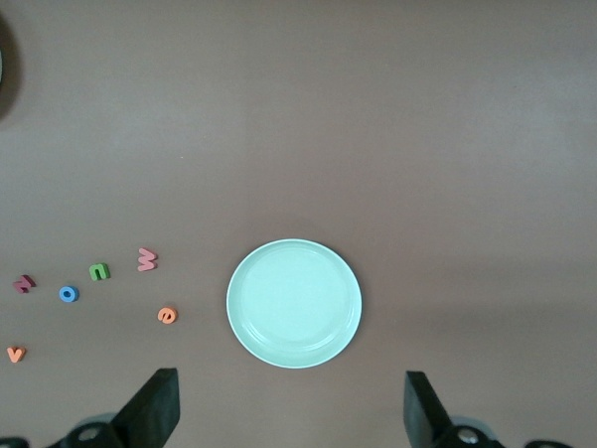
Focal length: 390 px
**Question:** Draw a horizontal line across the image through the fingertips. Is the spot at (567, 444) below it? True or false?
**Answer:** True

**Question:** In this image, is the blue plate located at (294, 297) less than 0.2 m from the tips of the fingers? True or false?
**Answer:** False

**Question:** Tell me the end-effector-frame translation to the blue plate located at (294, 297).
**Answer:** 0.024 m to the left, 0.075 m down, 0.412 m forward

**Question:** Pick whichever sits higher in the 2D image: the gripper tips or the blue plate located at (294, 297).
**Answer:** The blue plate located at (294, 297)

